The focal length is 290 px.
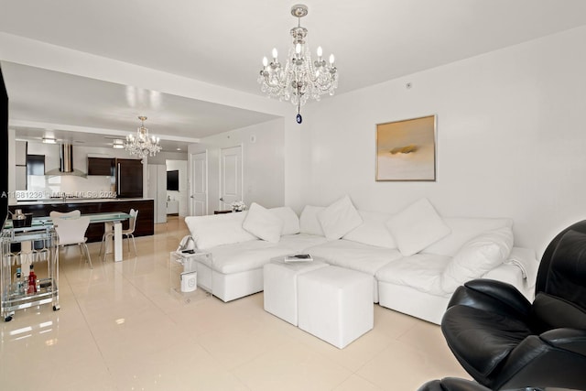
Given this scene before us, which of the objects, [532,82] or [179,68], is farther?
[179,68]

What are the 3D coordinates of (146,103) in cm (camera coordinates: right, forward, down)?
(-221, 432, -139)

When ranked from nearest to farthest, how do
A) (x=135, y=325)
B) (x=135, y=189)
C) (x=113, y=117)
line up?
1. (x=135, y=325)
2. (x=113, y=117)
3. (x=135, y=189)

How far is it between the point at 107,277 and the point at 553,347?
461cm

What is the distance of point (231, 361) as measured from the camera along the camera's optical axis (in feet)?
6.86

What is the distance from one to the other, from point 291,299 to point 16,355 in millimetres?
2129

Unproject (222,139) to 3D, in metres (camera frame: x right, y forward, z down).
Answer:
(-1.69, 6.86, -1.33)

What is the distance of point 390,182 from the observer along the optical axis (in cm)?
411

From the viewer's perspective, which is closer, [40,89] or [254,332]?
[254,332]

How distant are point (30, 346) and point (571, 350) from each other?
351 centimetres

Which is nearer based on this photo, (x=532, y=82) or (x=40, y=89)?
(x=532, y=82)

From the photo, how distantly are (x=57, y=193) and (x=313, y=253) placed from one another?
316 inches

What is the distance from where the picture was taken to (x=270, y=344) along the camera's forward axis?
231 centimetres

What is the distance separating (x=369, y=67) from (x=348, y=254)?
2.32 metres

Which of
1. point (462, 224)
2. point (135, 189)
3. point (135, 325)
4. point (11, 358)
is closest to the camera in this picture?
point (11, 358)

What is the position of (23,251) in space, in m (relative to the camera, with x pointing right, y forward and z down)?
(-3.35, 3.57, 0.69)

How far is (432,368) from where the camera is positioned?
6.52 ft

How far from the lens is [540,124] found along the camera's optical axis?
291 centimetres

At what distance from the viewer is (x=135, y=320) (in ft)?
8.91

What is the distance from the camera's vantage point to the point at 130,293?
341 cm

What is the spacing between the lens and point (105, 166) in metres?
8.30

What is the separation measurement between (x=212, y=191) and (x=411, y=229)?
512 centimetres

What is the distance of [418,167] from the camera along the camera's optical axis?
3.81 metres
